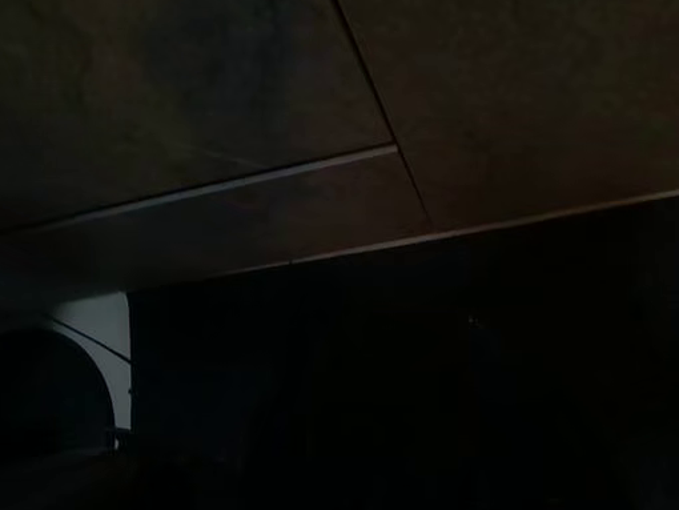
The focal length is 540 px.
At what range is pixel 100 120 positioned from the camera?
11.82 inches

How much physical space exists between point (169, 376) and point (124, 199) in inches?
13.47

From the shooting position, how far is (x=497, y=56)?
0.896 ft

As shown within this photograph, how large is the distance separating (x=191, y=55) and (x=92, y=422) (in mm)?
615

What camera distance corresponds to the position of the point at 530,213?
540 millimetres

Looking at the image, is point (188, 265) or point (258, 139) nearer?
point (258, 139)

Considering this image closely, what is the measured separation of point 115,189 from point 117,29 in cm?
17.2

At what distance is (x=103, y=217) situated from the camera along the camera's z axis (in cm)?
43.2

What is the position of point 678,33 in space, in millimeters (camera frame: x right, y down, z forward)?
(177, -116, 269)

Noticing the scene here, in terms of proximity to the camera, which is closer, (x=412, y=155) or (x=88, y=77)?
(x=88, y=77)

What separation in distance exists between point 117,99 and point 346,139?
134mm

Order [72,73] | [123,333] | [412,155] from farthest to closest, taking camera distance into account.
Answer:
[123,333] > [412,155] > [72,73]

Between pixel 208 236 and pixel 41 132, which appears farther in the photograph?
pixel 208 236

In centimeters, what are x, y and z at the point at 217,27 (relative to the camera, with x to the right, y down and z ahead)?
(-5.2, -9.9, 23.6)

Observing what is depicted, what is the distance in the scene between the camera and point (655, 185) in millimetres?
497

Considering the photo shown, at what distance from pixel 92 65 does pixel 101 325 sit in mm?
547

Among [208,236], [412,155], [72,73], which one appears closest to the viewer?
[72,73]

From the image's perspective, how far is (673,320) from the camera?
0.516m

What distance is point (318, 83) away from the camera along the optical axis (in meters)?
0.284

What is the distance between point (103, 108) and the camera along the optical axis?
0.950ft

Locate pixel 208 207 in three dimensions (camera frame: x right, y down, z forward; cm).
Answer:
(-10.2, -3.8, 43.2)

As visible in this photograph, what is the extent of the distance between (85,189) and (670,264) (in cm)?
53.4

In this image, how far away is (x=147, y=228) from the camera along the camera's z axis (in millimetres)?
466
